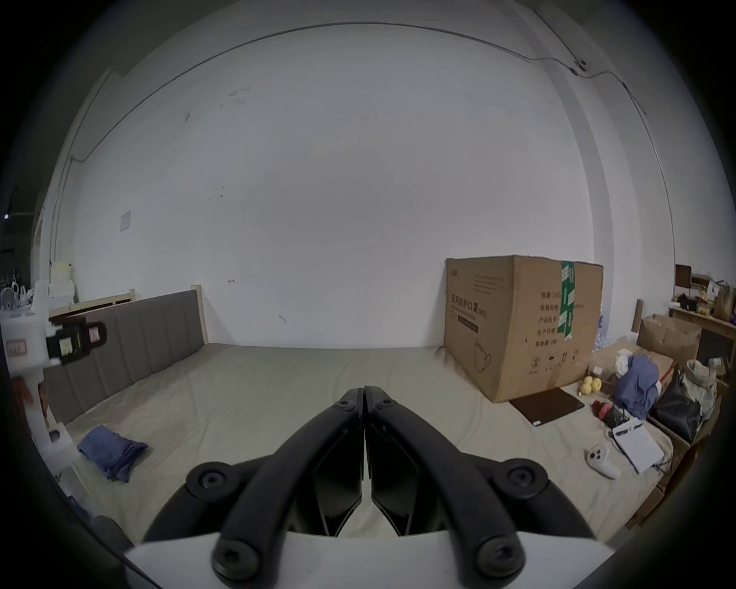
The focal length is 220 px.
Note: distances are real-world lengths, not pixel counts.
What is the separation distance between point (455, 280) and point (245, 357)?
45.13 inches

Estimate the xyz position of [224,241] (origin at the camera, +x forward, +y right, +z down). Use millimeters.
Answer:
(1109, -864, -324)

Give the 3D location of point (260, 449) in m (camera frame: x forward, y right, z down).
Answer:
(0.419, -0.273, 0.393)

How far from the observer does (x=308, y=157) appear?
104.9cm

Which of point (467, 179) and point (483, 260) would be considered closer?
point (483, 260)

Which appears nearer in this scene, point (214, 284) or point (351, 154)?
point (351, 154)

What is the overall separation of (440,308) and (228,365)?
3.779ft

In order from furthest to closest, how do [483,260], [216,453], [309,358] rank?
[309,358] → [483,260] → [216,453]

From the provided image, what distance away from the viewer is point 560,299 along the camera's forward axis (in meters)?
0.547

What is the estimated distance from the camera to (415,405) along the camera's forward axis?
646mm

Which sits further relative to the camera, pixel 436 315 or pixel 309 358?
pixel 436 315

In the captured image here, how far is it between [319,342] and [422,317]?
591 millimetres

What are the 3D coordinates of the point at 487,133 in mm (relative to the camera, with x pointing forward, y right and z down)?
(1016, 775, -1045)

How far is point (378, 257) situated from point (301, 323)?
55.7 cm

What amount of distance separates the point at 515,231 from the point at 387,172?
855mm

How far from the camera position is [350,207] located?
1096mm

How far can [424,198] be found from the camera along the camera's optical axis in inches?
42.85

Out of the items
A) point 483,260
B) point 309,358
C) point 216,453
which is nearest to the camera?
point 216,453

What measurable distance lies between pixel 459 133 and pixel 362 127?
0.594 metres

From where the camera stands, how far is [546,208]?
3.564 feet

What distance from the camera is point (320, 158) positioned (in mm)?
1052

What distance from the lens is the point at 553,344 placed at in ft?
1.862

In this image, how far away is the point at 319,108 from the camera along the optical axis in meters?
1.000
